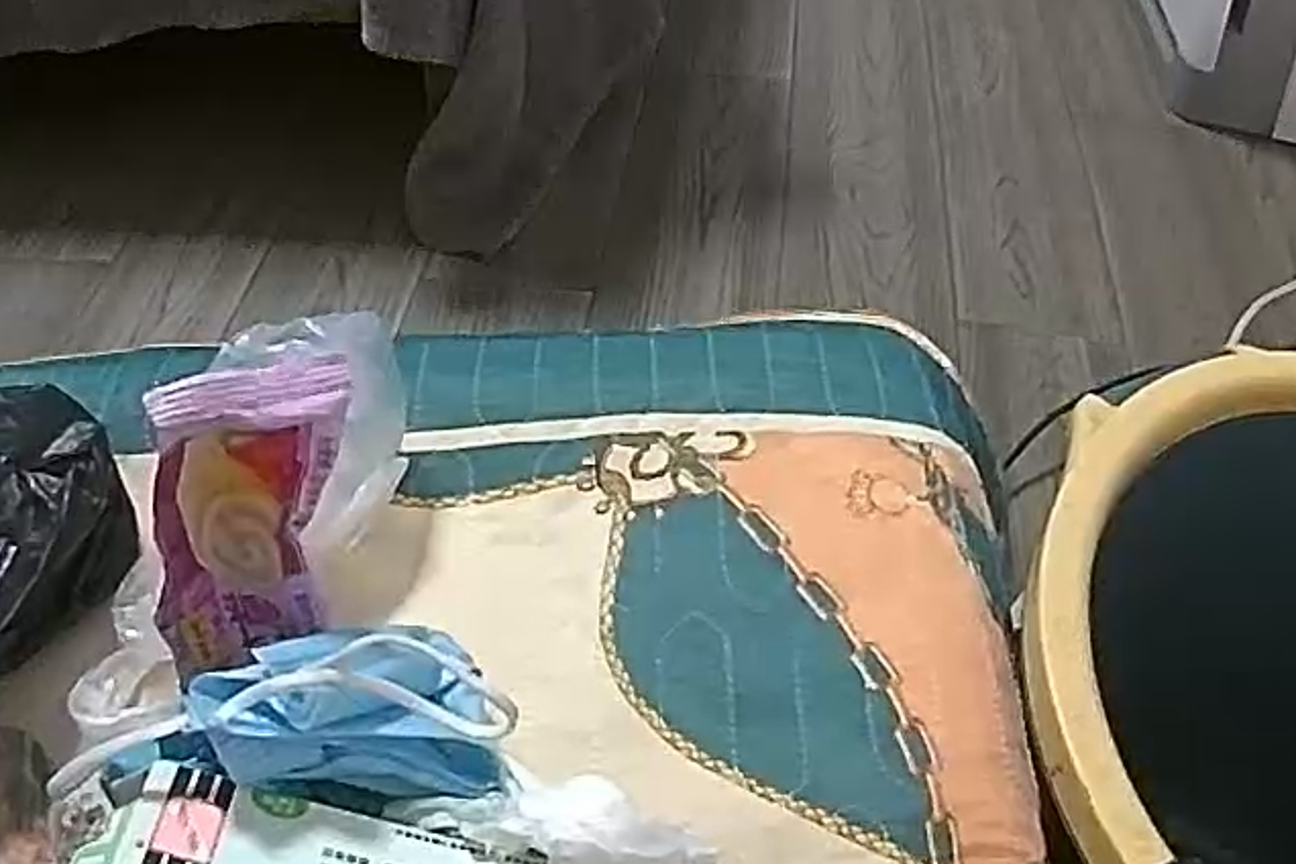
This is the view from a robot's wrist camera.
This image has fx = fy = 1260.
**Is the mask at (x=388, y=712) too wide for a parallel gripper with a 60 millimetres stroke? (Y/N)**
N

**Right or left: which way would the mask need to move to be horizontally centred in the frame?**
Right

